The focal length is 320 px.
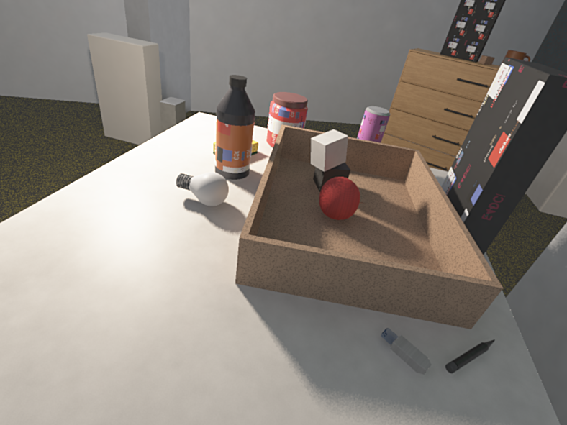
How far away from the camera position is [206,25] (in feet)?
7.759

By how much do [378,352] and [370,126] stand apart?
48.1 cm

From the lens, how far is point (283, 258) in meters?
0.369

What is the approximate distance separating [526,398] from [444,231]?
0.751 feet

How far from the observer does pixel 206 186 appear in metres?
0.496

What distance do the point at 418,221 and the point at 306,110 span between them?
348 mm

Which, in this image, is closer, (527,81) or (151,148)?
(527,81)

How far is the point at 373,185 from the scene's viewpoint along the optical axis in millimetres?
675

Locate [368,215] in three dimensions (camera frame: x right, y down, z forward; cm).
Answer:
(15.4, 0.5, 57.6)

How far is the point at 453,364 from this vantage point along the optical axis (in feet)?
1.120

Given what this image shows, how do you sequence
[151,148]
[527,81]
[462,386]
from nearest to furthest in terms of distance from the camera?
[462,386]
[527,81]
[151,148]

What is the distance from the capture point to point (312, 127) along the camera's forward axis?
9.180ft

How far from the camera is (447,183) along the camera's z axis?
64.4 cm

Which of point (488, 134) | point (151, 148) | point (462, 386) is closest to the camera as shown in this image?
point (462, 386)

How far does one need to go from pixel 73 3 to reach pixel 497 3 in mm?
2536

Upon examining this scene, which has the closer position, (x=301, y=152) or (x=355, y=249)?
(x=355, y=249)

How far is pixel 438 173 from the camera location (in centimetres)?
79.0

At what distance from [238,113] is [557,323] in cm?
86.8

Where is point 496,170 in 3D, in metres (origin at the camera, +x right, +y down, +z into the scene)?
(0.303, -0.061, 0.455)

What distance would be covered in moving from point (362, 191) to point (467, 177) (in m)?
0.185

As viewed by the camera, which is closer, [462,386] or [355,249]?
[462,386]

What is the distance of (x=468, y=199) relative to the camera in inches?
20.25

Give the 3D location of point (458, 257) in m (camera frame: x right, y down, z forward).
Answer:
(0.241, 0.062, 0.439)
